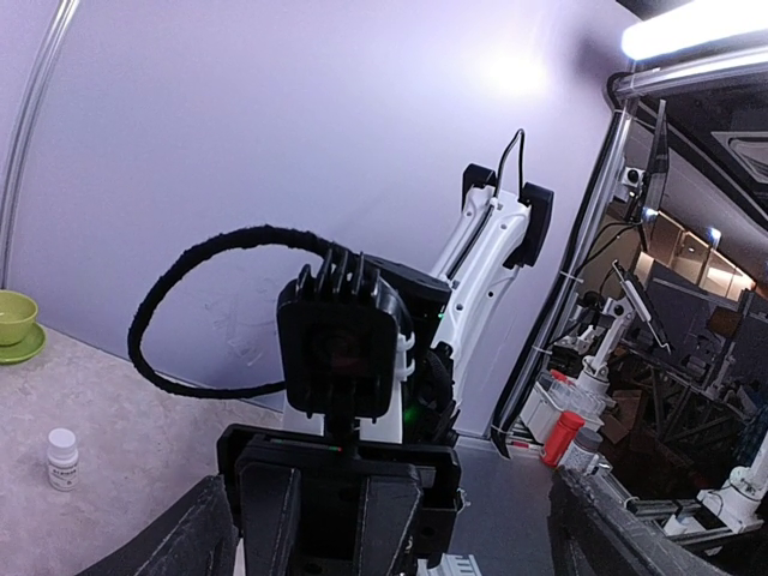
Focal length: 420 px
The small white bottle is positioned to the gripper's left.
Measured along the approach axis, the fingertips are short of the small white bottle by 5.6 in.
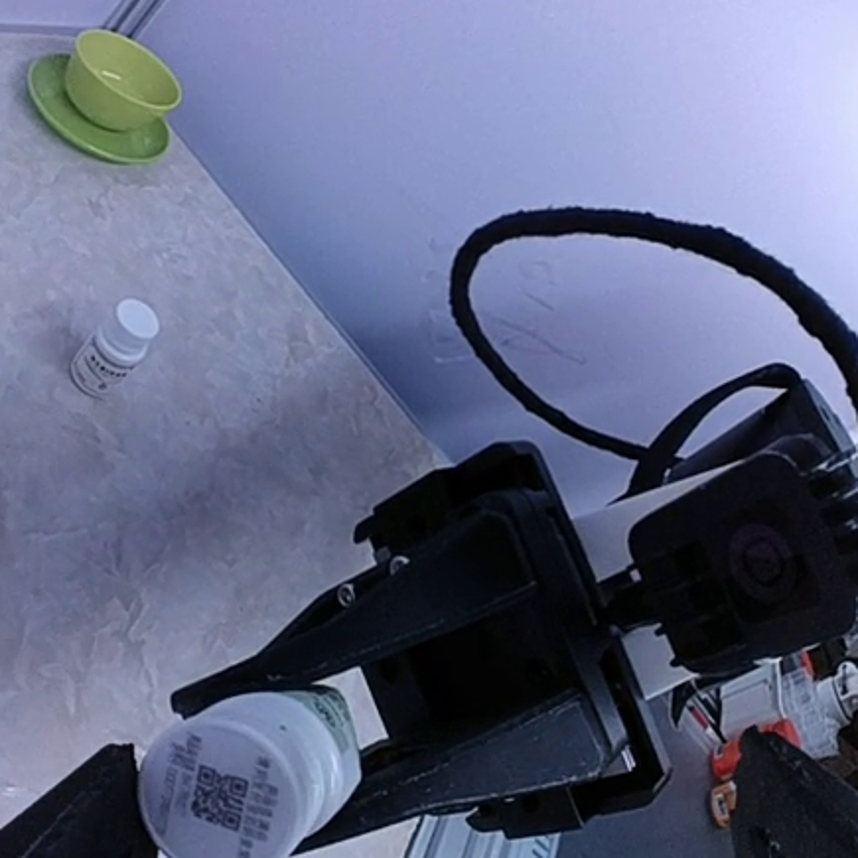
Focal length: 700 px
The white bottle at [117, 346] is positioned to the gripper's left.
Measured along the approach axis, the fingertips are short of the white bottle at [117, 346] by 11.4 in.
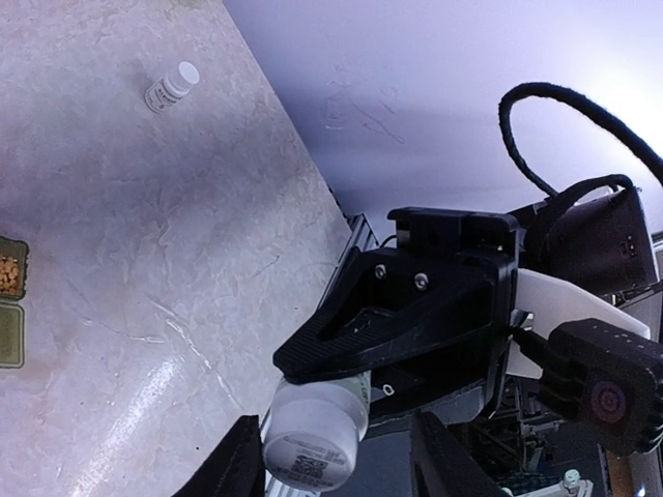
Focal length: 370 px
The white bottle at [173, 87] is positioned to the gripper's left.
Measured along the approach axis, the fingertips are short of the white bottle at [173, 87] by 11.9 in.
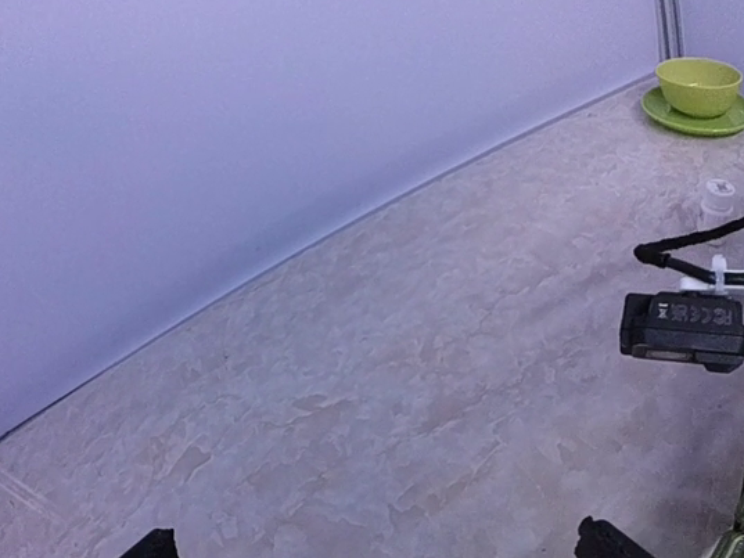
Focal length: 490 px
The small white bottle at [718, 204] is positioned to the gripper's right.
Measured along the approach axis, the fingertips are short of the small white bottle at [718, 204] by 10.0 in.
